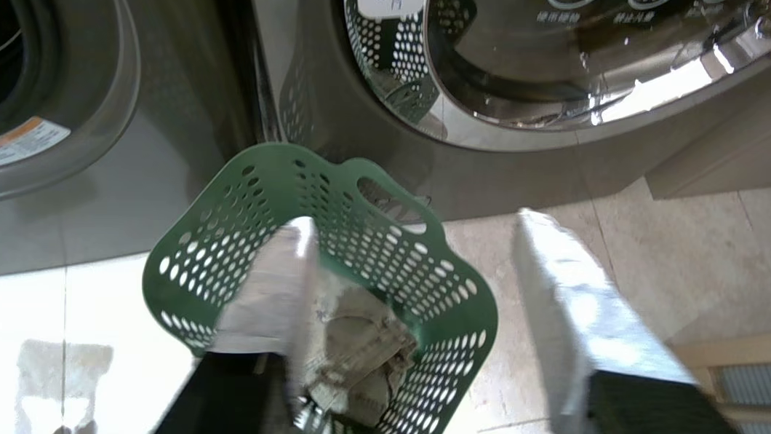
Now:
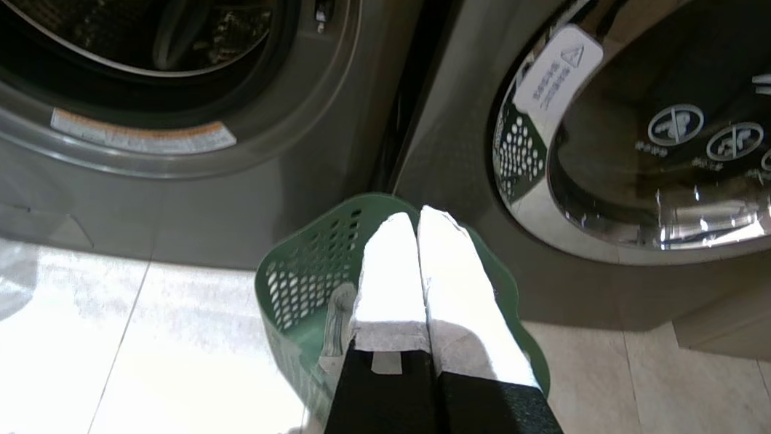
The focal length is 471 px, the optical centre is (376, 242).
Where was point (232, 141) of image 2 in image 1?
[65, 131]
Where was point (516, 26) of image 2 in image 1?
out of view
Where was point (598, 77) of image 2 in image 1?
out of view
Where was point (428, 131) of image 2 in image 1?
[280, 62]
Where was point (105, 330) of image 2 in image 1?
[44, 352]
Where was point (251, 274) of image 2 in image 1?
hidden
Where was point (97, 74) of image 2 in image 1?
out of view
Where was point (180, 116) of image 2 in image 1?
out of view
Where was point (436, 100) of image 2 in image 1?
[267, 24]
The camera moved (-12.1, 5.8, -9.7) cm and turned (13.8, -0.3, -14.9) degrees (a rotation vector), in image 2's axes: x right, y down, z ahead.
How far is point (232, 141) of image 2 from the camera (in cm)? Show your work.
Same point in image 1: (65, 131)
Lens distortion: small
With the camera's turn undone = (65, 131) rotated by (-13.8, 0.3, 14.9) degrees = (105, 174)
Parallax in x = 105 - 232 = -127 px
Pixels from centre = 105 - 376 = -271 px
Depth = (focal length * move right - pixels from centre * move ahead) / parallax = (471 * (-12.1) - (-271) * (-9.7)) / (-127) = (-5699.1 - 2628.7) / (-127) = -8327.8 / (-127) = 65.6 cm
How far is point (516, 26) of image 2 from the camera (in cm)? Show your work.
Same point in image 1: out of view, so can't triangulate
Depth by eye: about 42.8 cm
